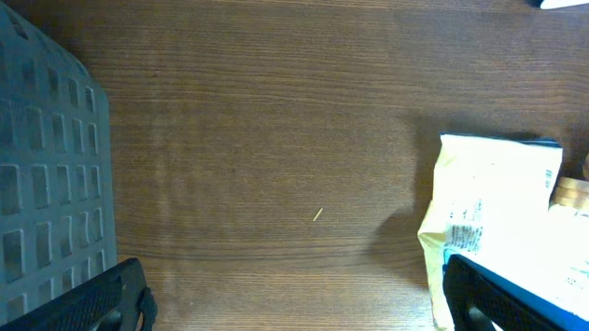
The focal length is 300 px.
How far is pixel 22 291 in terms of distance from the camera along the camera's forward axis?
0.169 m

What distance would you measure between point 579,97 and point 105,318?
452mm

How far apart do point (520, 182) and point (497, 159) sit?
0.031 meters

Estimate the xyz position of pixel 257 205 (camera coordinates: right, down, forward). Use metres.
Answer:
(-0.039, 0.042, 0.315)

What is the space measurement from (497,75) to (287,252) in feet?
0.972

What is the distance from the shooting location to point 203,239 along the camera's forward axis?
313 millimetres

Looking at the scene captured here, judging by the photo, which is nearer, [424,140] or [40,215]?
[40,215]

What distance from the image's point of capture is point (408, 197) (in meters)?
0.320

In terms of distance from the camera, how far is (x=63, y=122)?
22.1cm

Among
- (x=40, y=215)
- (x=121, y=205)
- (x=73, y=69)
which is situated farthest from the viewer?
(x=121, y=205)

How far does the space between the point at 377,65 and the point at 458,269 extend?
0.274m

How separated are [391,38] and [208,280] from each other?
31.9 cm

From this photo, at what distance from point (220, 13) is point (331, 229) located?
25.5 centimetres

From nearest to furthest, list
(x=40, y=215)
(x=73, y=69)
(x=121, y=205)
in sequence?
(x=40, y=215) < (x=73, y=69) < (x=121, y=205)

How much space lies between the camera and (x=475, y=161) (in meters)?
0.281

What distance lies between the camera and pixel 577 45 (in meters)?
0.327

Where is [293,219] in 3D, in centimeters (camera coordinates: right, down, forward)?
(-0.1, 5.6, 31.6)

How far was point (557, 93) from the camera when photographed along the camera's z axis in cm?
32.5

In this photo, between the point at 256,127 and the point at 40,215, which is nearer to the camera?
the point at 40,215

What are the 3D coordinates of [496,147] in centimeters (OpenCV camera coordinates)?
(18.9, -1.7, 28.0)

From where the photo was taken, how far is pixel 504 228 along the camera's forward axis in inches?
11.23

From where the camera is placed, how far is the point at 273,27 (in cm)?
31.9
